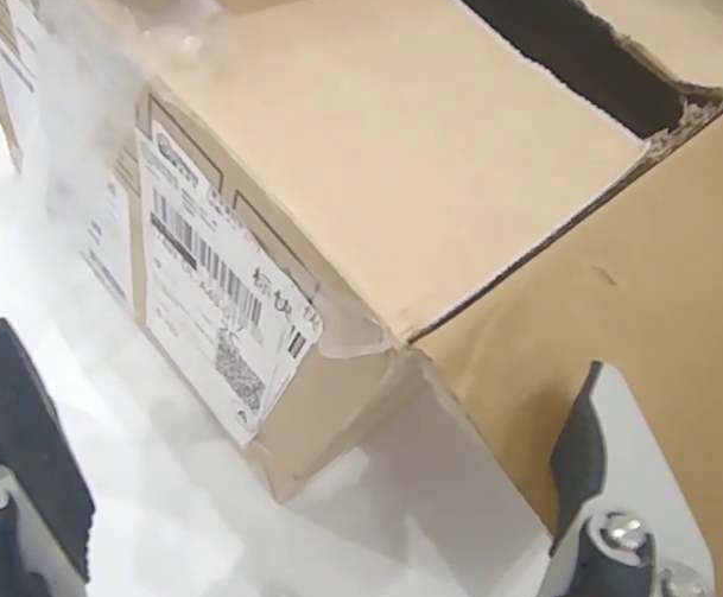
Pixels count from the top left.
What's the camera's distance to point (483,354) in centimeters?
About 13.2 centimeters

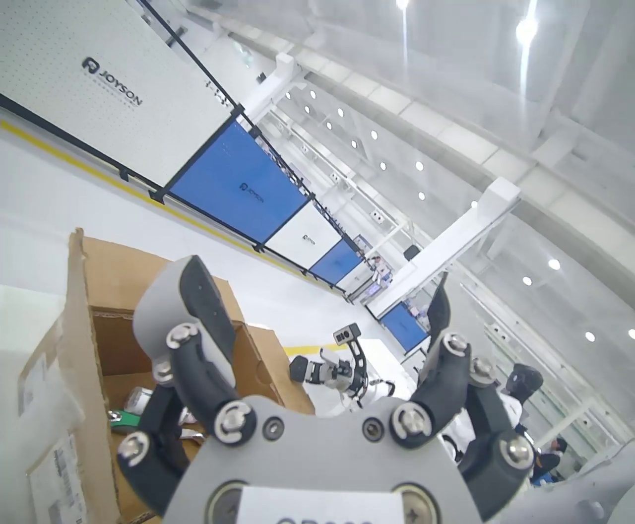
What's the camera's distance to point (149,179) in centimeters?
About 213.7 centimeters

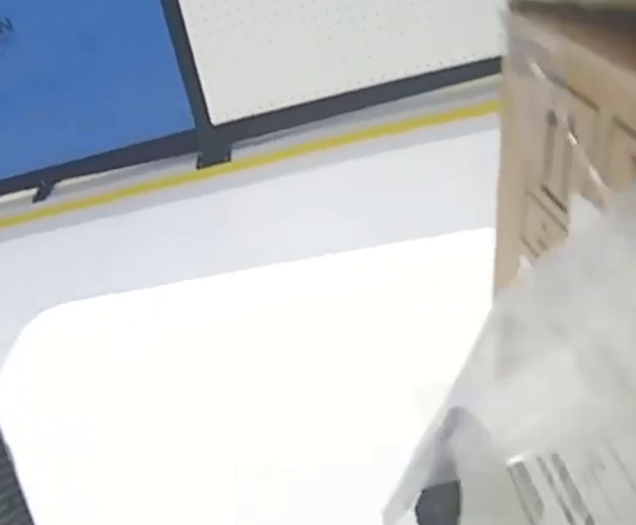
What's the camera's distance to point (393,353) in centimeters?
About 31.6 centimeters

